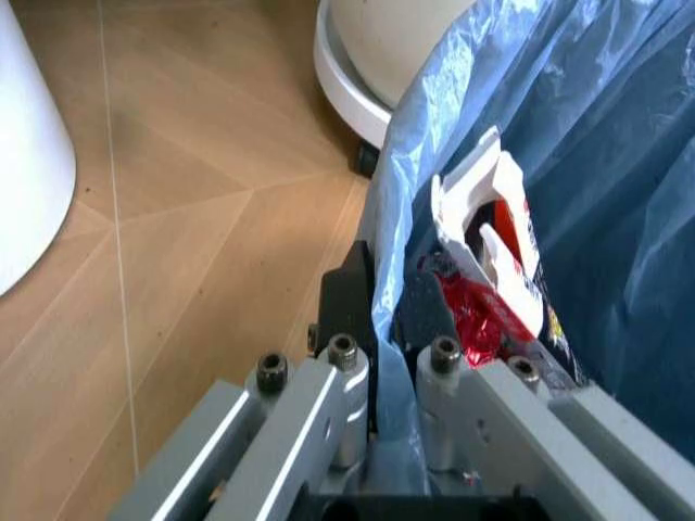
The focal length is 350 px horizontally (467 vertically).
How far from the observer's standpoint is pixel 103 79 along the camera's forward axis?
0.594 m

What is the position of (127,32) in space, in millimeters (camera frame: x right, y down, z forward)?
(-403, -321, 650)

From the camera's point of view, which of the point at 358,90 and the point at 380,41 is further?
the point at 358,90

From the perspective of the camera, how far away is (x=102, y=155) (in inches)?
21.02

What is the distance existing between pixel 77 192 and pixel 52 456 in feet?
0.899

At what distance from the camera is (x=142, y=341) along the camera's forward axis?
0.438 m

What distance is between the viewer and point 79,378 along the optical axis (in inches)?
16.06

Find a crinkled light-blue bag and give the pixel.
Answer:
(564, 130)

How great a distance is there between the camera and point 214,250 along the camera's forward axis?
0.507 m

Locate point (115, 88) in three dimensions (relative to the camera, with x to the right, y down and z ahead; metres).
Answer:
(-0.387, -0.220, 0.591)

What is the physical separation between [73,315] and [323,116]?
452 millimetres

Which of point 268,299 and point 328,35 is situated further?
point 328,35

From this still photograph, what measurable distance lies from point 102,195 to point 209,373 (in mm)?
263

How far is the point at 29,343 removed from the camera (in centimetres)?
41.3

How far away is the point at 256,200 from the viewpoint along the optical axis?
556 mm

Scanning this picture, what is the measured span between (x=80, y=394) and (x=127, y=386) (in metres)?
0.049

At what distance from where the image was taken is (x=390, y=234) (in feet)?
0.374

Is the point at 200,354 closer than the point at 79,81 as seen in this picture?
Yes
